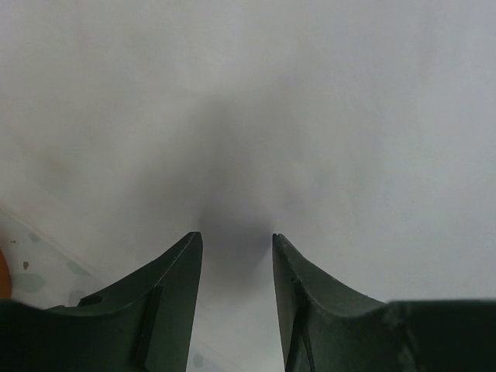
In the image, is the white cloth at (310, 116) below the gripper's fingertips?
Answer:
no
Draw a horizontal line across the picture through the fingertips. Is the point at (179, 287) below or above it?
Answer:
below
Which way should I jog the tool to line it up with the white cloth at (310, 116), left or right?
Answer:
right
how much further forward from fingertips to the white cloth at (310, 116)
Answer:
approx. 0.040 meters
